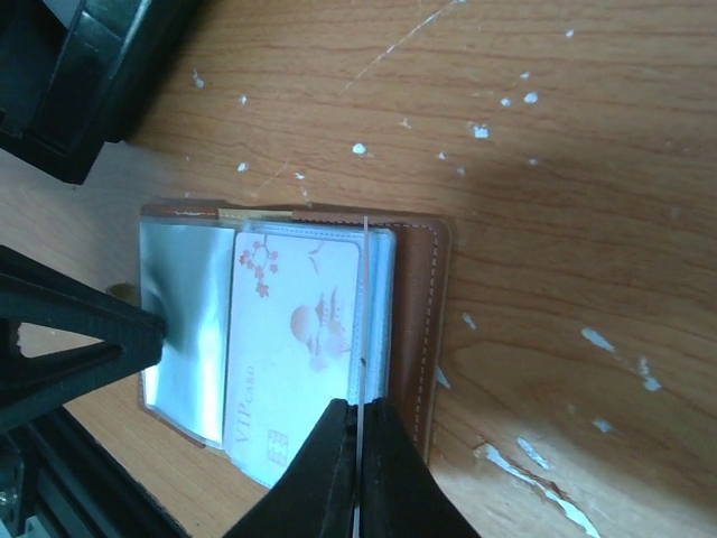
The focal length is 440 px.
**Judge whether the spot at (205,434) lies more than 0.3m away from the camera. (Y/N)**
N.

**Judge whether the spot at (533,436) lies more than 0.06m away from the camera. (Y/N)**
Y.

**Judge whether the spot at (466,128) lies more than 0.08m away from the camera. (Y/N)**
Y.

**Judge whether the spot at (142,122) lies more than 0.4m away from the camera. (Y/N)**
N.

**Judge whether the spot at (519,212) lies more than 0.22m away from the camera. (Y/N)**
N.

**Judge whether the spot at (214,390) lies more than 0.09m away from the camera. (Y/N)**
Y.

